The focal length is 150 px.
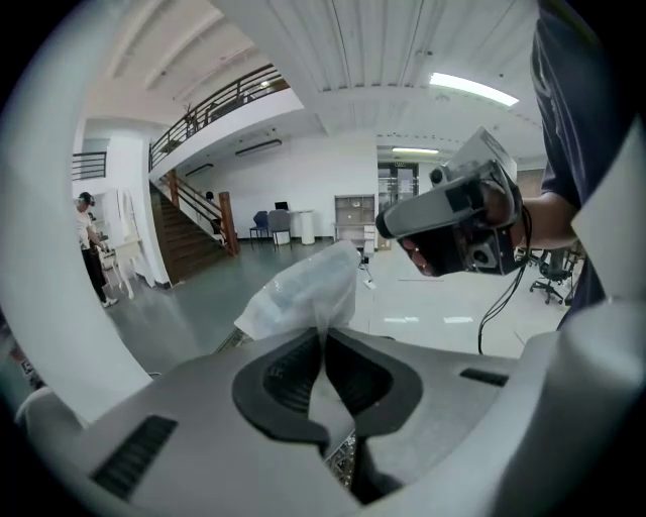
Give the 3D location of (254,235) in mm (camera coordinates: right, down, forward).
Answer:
(-1846, -570, 4092)

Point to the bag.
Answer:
(302, 292)

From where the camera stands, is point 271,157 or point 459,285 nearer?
point 459,285

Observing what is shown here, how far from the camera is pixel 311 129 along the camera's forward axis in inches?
109.04

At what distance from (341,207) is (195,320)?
3177 millimetres

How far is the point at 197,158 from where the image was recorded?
2580 millimetres

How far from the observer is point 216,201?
13.099 ft

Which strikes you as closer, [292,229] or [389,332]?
[389,332]

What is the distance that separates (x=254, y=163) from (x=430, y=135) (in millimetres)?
4472

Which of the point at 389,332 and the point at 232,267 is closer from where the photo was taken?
the point at 389,332

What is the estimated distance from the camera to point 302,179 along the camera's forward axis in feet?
10.873

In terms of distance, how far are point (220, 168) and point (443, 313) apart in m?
5.709

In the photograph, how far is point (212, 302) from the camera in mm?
1382

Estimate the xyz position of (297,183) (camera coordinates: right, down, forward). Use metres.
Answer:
(-0.541, -1.713, 3.368)

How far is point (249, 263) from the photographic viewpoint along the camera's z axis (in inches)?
95.18

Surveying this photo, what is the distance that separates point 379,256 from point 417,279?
1.090 m

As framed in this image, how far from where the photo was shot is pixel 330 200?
3.354 m

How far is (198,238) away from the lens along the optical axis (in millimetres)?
2619
